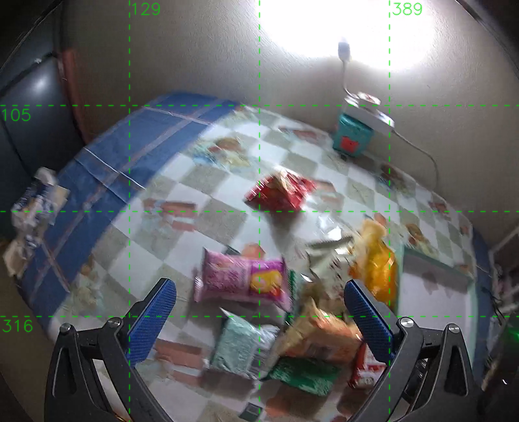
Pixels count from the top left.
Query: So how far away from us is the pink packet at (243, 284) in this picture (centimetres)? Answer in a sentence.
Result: I'd say 20.4 cm.
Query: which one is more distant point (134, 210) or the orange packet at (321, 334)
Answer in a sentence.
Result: The farther one is point (134, 210).
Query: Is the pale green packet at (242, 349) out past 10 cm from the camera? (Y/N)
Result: Y
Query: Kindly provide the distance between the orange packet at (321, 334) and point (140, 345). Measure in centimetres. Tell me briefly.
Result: Close to 16.1 cm.
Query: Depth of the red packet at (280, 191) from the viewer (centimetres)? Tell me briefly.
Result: 28.3 cm.
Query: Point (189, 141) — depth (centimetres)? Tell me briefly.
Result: About 37.5 cm.
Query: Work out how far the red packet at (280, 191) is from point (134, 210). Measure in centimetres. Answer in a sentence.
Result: The distance is about 23.1 cm.
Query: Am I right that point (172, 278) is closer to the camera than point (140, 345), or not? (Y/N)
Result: N
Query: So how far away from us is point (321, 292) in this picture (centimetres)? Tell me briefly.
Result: Looks like 20.6 cm.
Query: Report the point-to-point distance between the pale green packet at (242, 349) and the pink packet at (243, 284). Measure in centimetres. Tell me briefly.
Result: About 7.0 cm.
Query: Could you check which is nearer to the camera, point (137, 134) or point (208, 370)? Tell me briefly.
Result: Should be point (208, 370).
